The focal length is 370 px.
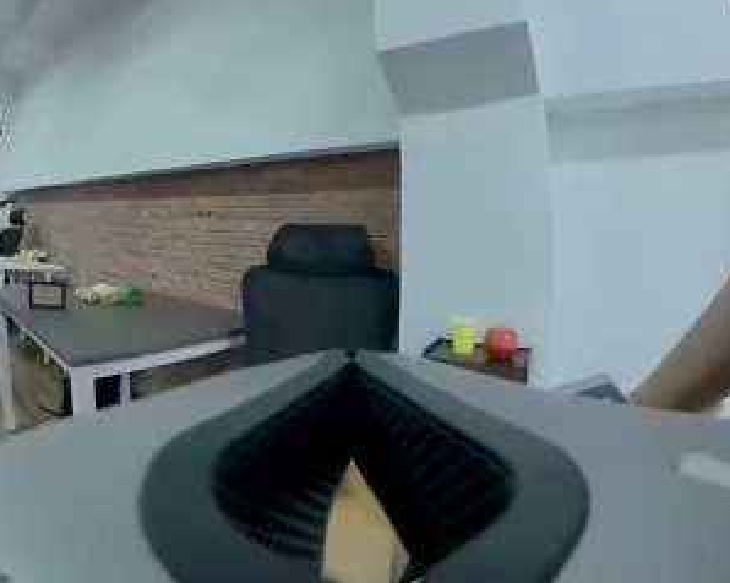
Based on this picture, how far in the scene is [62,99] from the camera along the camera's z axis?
8.141 ft

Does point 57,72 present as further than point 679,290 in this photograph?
Yes

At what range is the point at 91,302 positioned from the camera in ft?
5.015

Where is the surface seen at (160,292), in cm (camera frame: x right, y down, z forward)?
(-113.7, 5.7, 196.0)

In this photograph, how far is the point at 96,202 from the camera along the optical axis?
2392 mm

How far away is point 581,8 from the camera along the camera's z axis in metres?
0.750

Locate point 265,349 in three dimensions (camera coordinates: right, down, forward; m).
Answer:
(-0.319, 0.196, 1.227)

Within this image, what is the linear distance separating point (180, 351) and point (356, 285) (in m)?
0.641

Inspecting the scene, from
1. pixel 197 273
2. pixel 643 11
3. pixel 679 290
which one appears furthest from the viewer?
pixel 197 273

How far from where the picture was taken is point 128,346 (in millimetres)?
1099

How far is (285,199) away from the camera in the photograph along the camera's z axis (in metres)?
1.522

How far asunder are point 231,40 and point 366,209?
1.085m

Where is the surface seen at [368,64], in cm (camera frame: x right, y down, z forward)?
(2.0, -77.7, 111.6)

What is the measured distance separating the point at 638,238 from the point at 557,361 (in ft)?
1.409

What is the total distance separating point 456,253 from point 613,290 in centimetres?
48.2

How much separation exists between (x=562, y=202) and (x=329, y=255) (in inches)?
29.76

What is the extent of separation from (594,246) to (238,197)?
4.799 ft

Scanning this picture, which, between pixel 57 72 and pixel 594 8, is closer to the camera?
pixel 594 8

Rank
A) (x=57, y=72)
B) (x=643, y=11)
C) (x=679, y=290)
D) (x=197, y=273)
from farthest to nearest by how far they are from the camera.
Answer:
(x=57, y=72) → (x=197, y=273) → (x=679, y=290) → (x=643, y=11)

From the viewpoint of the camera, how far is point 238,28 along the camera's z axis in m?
1.380

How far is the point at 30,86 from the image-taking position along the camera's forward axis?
3.114 metres

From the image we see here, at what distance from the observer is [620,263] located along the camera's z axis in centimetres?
97.9

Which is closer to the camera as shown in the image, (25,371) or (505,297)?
(505,297)
